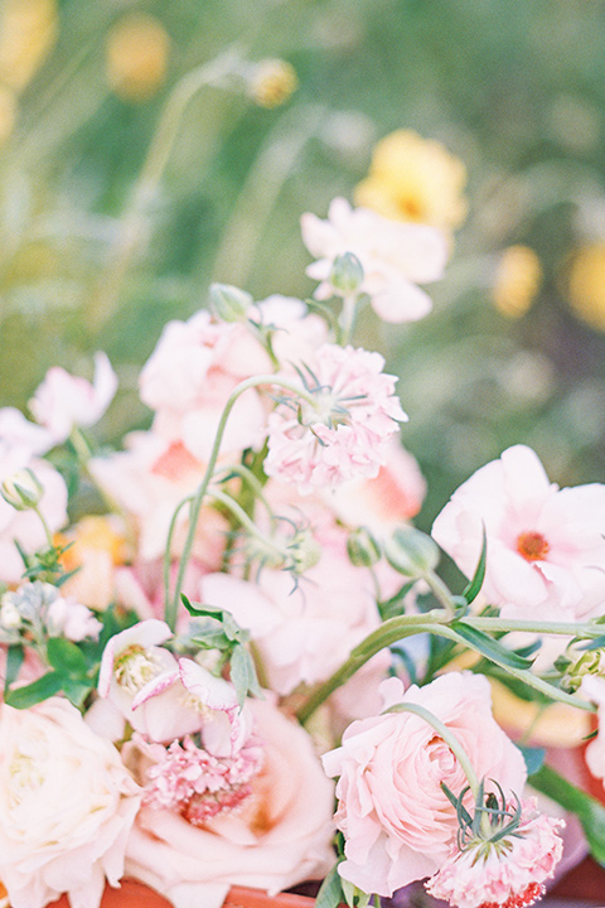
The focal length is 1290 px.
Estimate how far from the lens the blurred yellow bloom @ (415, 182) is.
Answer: 50 centimeters
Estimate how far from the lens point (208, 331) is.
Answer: 28 centimeters
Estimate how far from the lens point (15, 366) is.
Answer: 42 centimeters
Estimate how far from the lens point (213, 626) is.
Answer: 26 centimeters
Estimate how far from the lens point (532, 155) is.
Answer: 69 centimeters
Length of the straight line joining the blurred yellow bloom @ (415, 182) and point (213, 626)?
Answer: 29 centimeters
